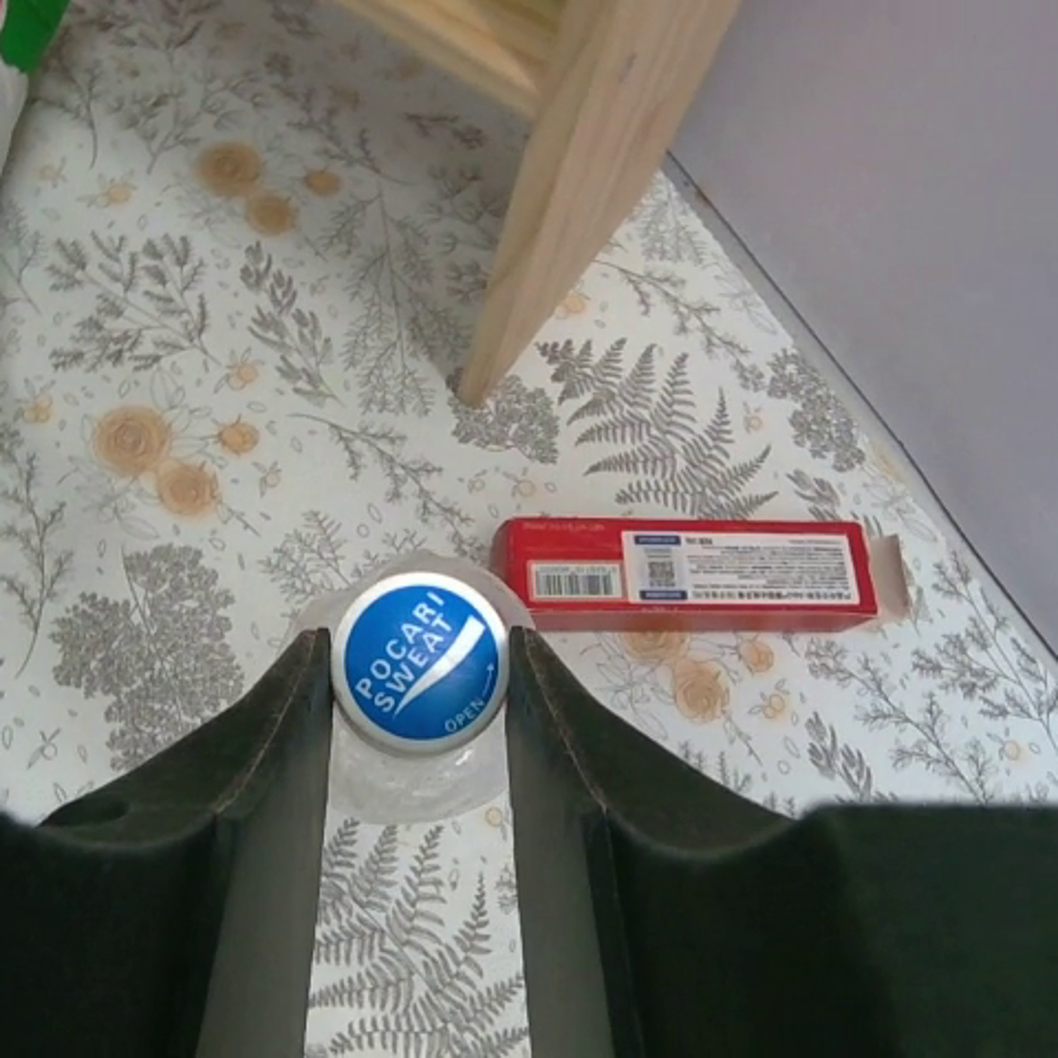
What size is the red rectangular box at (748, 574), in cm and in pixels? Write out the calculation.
Physical size: about 21.1 cm
Edges: (496, 573), (902, 576)
Apparent size = sqrt((902 - 496)^2 + (576 - 573)^2) = 406 px
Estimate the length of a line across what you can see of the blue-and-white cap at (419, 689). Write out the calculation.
Physical size: about 2.8 cm
Edges: (419, 574), (419, 752)
Apparent size = 752 - 574 = 178 px
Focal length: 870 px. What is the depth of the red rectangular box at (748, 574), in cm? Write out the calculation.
Distance = focal length * physical size / apparent size = 870 * 21.1 / 406 = 45.2 cm
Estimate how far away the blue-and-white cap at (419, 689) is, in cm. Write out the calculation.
Distance = focal length * physical size / apparent size = 870 * 2.8 / 178 = 13.7 cm
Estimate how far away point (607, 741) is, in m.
0.095
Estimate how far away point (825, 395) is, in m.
0.509
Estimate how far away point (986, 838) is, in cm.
3.3
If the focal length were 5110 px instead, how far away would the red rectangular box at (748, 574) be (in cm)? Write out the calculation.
Distance = focal length * physical size / apparent size = 5110 * 21.1 / 406 = 265.6 cm
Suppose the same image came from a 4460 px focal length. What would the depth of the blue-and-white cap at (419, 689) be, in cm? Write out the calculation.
Distance = focal length * physical size / apparent size = 4460 * 2.8 / 178 = 70.2 cm
